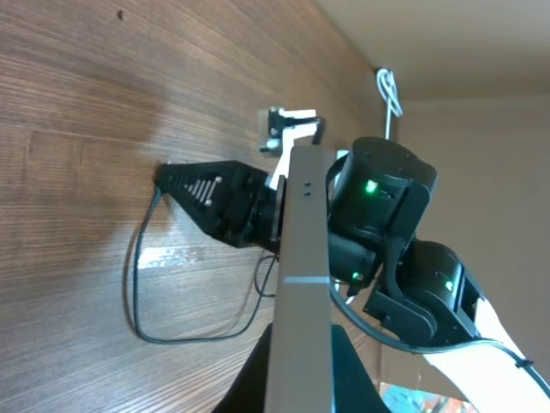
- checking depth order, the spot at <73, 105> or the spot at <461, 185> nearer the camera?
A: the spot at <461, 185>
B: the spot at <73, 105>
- B
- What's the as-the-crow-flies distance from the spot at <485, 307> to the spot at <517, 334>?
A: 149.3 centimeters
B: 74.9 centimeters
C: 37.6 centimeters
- B
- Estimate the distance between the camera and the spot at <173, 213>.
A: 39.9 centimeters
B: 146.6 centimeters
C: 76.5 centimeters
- A
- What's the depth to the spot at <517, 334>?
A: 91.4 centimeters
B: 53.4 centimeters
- A
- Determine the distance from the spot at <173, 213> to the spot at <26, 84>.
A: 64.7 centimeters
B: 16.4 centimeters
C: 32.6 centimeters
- B
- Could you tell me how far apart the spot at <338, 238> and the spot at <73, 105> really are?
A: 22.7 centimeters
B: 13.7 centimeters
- A
